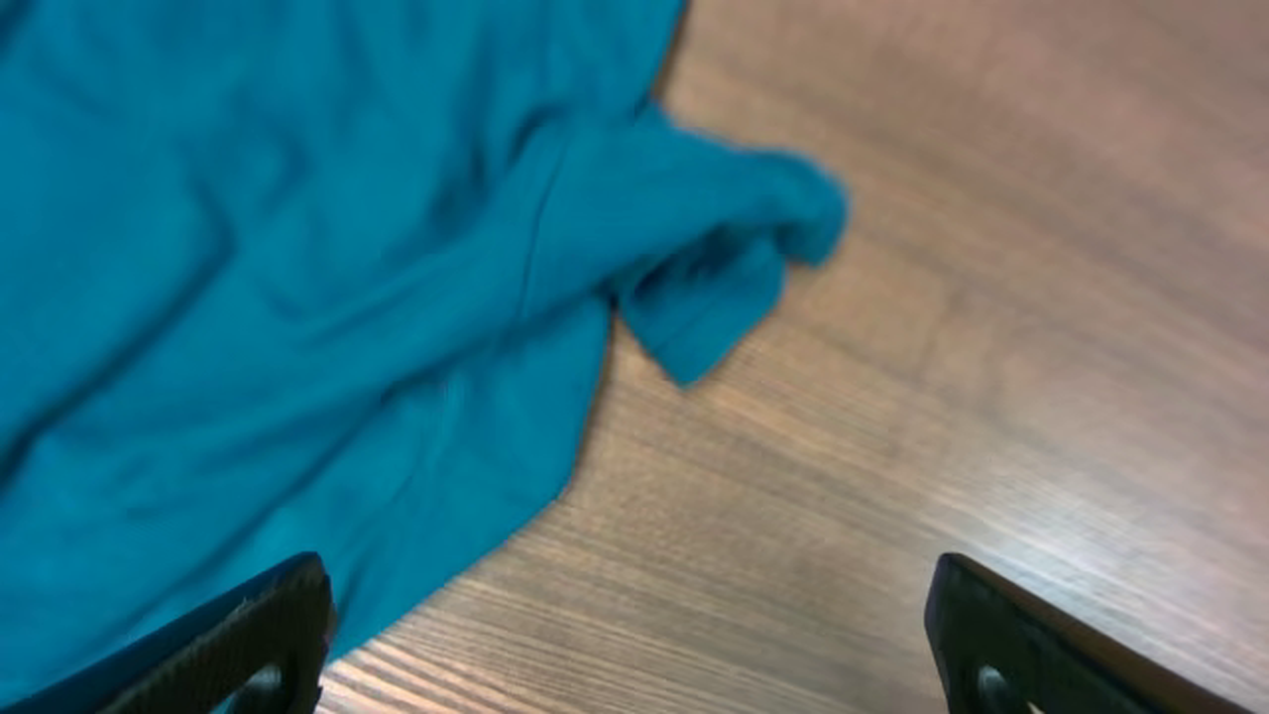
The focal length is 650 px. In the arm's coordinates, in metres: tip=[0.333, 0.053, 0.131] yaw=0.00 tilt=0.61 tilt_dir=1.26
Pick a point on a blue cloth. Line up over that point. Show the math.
Blue cloth: at (349, 197)
Where the gripper would land: (550, 500)
Gap right in the image ~ -0.070 m
Gap up in the image ~ 0.100 m
Image right, in the arm's axes = (cos(yaw), sin(yaw)) = (cos(0.00), sin(0.00)) = (1.000, 0.000)
Image up, in the arm's axes = (-sin(yaw), cos(yaw)) = (0.000, 1.000)
Move = gap right * image right + gap up * image up = -0.070 * (1.000, 0.000) + 0.100 * (0.000, 1.000) = (-0.070, 0.100) m
Target = tip + move = (0.333, 0.053) + (-0.070, 0.100) = (0.263, 0.153) m
Length of the move = sqrt((-0.070)**2 + 0.100**2) = 0.122 m
Lined up before moving (within 0.02 m)? 0.122 >= 0.02, so no
